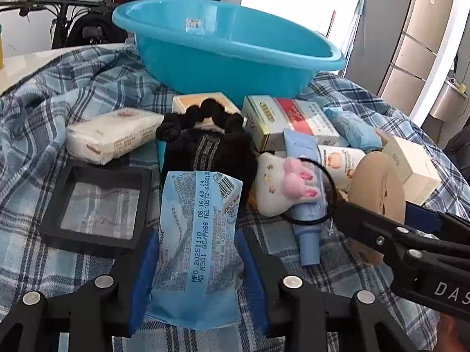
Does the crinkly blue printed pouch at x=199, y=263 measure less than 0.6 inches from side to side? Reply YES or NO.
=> NO.
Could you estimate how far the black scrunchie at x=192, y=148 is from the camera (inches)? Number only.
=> 6.5
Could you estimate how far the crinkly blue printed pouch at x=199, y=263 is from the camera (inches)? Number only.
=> 3.6
